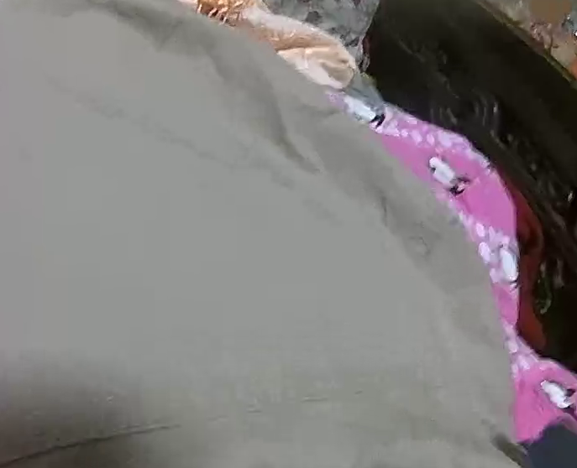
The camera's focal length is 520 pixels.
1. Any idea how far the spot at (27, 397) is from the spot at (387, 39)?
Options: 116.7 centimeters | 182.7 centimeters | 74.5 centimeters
116.7 centimeters
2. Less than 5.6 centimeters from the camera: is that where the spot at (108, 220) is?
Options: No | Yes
No
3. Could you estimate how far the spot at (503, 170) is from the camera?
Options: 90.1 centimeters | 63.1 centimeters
90.1 centimeters
